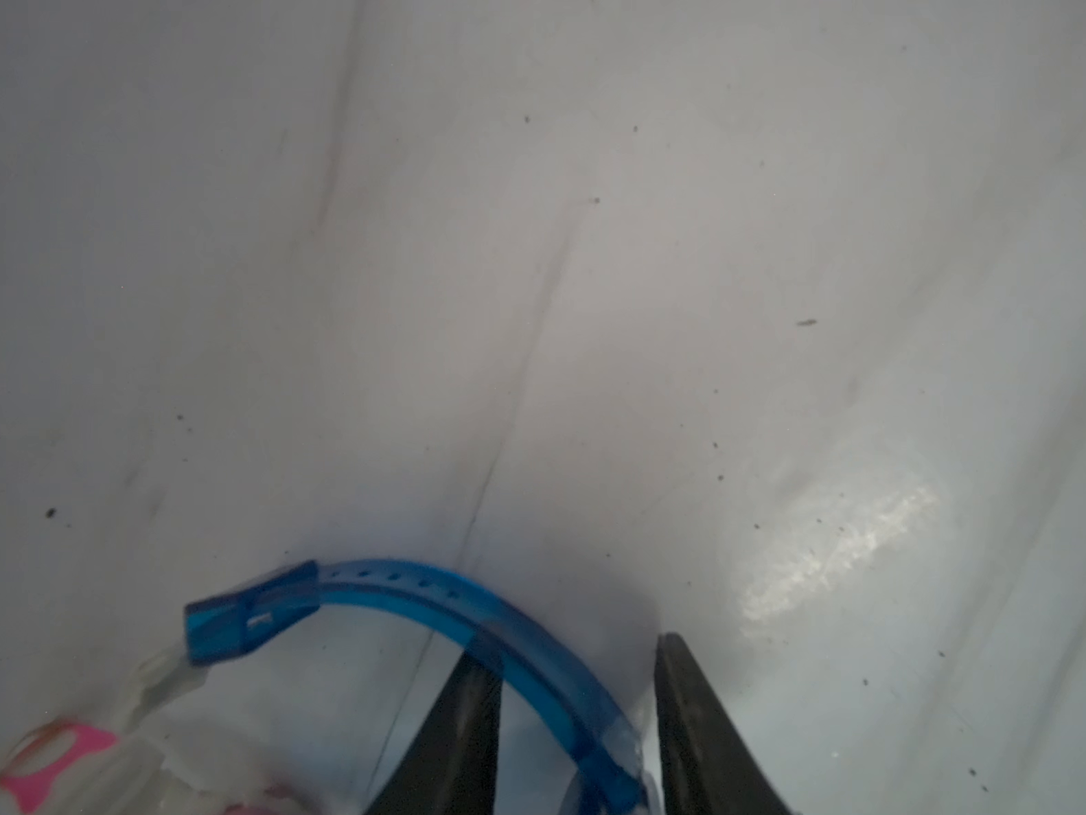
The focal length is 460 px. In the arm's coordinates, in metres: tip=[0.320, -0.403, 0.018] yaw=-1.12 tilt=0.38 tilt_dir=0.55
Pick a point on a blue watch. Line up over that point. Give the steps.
Blue watch: at (397, 581)
Spot straight below the gripper: (593, 663)
Gap right in the image ≈ -0.040 m
Gap up in the image ≈ 0.017 m
Image right, in the arm's axes = (cos(yaw), sin(yaw)) = (cos(-1.12), sin(-1.12)) = (0.436, -0.900)
Image up, in the arm's axes = (-sin(yaw), cos(yaw)) = (0.900, 0.436)
Move = gap right × image right + gap up × image up = -0.040 × (0.436, -0.900) + 0.017 × (0.900, 0.436) = (-0.002, 0.043) m
New position = tip + move = (0.320, -0.403) + (-0.002, 0.043) = (0.318, -0.360) m
Distance to move = √((-0.002)² + 0.043²) = 0.043 m
Lined up to begin with (within 0.02 m)? 0.043 ≥ 0.02, so no
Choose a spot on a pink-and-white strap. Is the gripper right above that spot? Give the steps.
Pink-and-white strap: at (54, 759)
Spot straight below the gripper: (593, 663)
Gap right in the image ≈ -0.116 m
Gap up in the image ≈ -0.023 m
Image right, in the arm's axes = (cos(yaw), sin(yaw)) = (cos(-1.12), sin(-1.12)) = (0.436, -0.900)
Image up, in the arm's axes = (-sin(yaw), cos(yaw)) = (0.900, 0.436)
Move = gap right × image right + gap up × image up = -0.116 × (0.436, -0.900) + (-0.023) × (0.900, 0.436) = (-0.071, 0.094) m
New position = tip + move = (0.320, -0.403) + (-0.071, 0.094) = (0.249, -0.309) m
Distance to move = √((-0.071)² + 0.094²) = 0.118 m
Lined up (within 0.02 m)? 0.118 ≥ 0.02, so no
